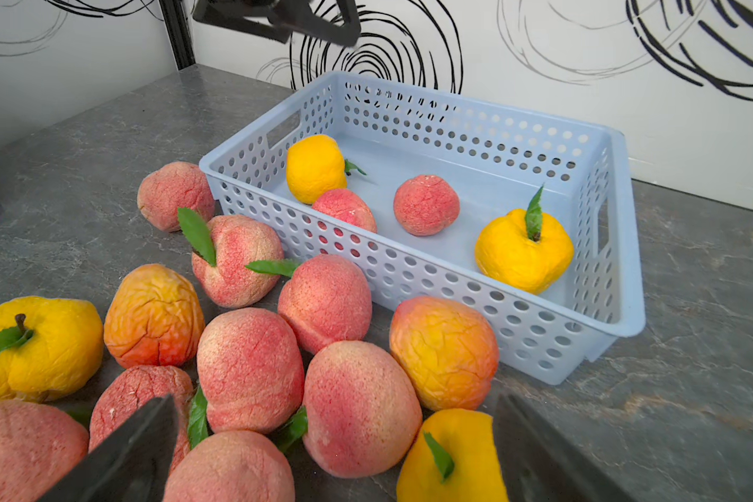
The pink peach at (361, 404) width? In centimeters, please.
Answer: I'd estimate 6.5 centimeters.
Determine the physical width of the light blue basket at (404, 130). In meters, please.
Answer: Somewhere near 0.345 meters.
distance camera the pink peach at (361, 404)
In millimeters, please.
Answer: It's 185 millimeters away.
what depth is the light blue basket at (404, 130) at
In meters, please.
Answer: Depth: 0.471 meters.
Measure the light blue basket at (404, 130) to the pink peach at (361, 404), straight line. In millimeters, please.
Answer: The distance is about 353 millimeters.
